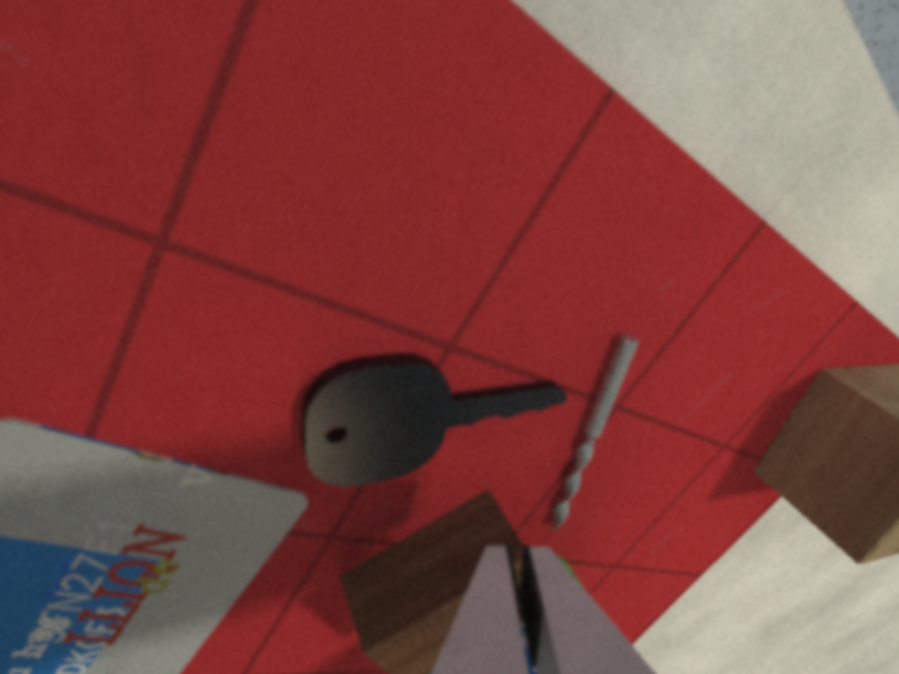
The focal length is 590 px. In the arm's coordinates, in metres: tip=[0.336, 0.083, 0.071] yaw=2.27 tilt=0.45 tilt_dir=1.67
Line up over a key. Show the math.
Key: pixel (398, 415)
Going straight down, the gripper lands at: (456, 472)
Gap right in the picture ≈ -0.014 m
Gap up in the picture ≈ 0.024 m
Picture right, in the arm's axes = (cos(yaw), sin(yaw)) = (cos(2.27), sin(2.27)) = (-0.644, 0.765)
Picture up, in the arm's axes = (-sin(yaw), cos(yaw)) = (-0.765, -0.644)
Move = gap right × picture right + gap up × picture up = -0.014 × (-0.644, 0.765) + 0.024 × (-0.765, -0.644) = (-0.009, -0.026) m
New position = tip + move = (0.336, 0.083) + (-0.009, -0.026) = (0.327, 0.057) m
Length of the move = √((-0.009)² + (-0.026)²) = 0.028 m
Already lined up (within 0.02 m)? 0.028 ≥ 0.02, so no
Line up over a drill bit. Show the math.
Drill bit: pixel (595, 421)
Going straight down, the gripper lands at: (456, 472)
Gap right in the picture ≈ 0.032 m
Gap up in the picture ≈ 0.008 m
Picture right, in the arm's axes = (cos(yaw), sin(yaw)) = (cos(2.27), sin(2.27)) = (-0.644, 0.765)
Picture up, in the arm's axes = (-sin(yaw), cos(yaw)) = (-0.765, -0.644)
Move = gap right × picture right + gap up × picture up = 0.032 × (-0.644, 0.765) + 0.008 × (-0.765, -0.644) = (-0.027, 0.019) m
New position = tip + move = (0.336, 0.083) + (-0.027, 0.019) = (0.309, 0.102) m
Length of the move = √((-0.027)² + 0.019²) = 0.033 m
Already lined up (within 0.02 m)? 0.033 ≥ 0.02, so no
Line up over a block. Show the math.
Block: pixel (424, 587)
Going straight down, the gripper lands at: (456, 472)
Gap right in the picture ≈ -0.013 m
Gap up in the picture ≈ -0.017 m
Picture right, in the arm's axes = (cos(yaw), sin(yaw)) = (cos(2.27), sin(2.27)) = (-0.644, 0.765)
Picture up, in the arm's axes = (-sin(yaw), cos(yaw)) = (-0.765, -0.644)
Move = gap right × picture right + gap up × picture up = -0.013 × (-0.644, 0.765) + (-0.017) × (-0.765, -0.644) = (0.021, 0.001) m
New position = tip + move = (0.336, 0.083) + (0.021, 0.001) = (0.357, 0.084) m
Length of the move = √(0.021² + 0.001²) = 0.021 m
Already lined up (within 0.02 m)? 0.021 ≥ 0.02, so no
